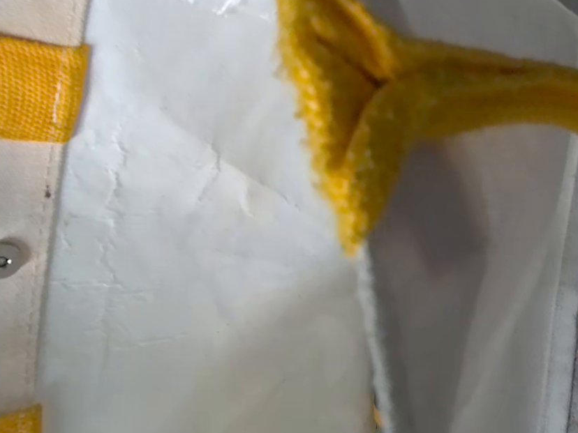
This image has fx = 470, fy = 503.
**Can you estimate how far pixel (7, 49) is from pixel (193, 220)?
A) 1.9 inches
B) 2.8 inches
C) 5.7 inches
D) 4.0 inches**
D) 4.0 inches

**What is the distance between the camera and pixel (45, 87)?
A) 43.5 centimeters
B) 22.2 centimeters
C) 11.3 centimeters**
B) 22.2 centimeters

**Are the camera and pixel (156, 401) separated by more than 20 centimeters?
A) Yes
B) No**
A) Yes

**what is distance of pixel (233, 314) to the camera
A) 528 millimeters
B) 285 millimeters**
B) 285 millimeters

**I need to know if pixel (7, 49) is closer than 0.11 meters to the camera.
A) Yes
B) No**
B) No

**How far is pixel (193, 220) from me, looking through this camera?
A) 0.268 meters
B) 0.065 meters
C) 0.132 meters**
A) 0.268 meters

